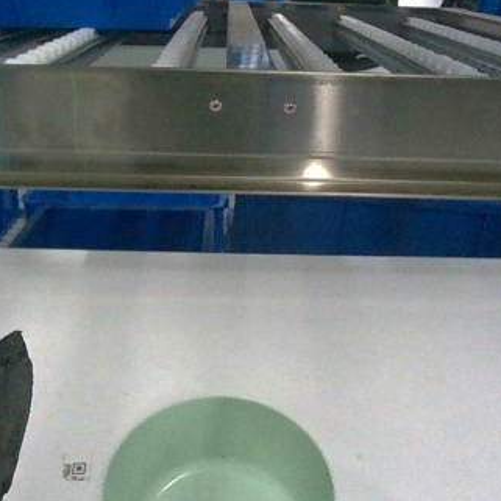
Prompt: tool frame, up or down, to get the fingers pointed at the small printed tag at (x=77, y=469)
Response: down

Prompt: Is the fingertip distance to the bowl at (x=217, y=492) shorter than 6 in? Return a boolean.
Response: False

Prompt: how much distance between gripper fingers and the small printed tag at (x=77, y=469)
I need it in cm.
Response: 31.9

